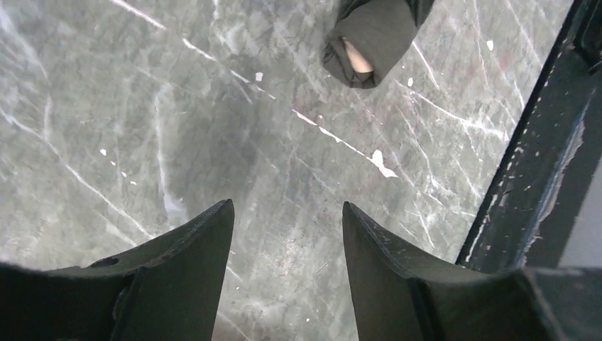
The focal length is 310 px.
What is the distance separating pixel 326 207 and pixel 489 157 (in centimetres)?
18.6

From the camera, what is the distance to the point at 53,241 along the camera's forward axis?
21.0cm

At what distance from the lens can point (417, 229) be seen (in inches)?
11.51

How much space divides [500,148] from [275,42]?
0.833 ft

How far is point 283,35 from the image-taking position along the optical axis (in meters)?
0.253

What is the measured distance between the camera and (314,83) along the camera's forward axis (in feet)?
0.857

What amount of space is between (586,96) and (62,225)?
20.78 inches

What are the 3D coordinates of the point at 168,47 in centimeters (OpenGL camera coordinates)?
(-9.9, 9.3, -22.9)

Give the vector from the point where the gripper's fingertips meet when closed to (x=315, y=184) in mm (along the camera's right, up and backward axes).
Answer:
(19, 7, -114)

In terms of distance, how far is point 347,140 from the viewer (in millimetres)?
271

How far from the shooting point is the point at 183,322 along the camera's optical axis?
0.086 m

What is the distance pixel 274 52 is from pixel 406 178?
16.4 centimetres

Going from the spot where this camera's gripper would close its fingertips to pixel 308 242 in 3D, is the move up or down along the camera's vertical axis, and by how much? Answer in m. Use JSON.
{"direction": "down", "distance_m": 0.042}

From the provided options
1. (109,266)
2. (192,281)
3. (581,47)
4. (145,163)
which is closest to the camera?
(109,266)

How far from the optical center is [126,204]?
222 mm

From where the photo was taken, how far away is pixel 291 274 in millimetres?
258

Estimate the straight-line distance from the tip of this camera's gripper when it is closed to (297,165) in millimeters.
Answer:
111

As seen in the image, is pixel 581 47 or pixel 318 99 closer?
pixel 318 99

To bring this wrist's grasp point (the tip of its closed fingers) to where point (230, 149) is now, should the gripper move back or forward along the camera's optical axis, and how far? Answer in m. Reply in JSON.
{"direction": "forward", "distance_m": 0.093}

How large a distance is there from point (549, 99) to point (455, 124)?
0.131 meters

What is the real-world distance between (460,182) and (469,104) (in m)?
0.079

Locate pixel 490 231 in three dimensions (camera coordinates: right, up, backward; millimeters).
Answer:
(197, -62, -316)

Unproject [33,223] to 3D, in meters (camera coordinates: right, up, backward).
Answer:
(-0.182, -0.035, -0.207)

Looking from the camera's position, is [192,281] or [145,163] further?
[145,163]

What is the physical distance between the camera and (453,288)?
43 millimetres

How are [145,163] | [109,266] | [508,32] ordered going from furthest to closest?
1. [508,32]
2. [145,163]
3. [109,266]
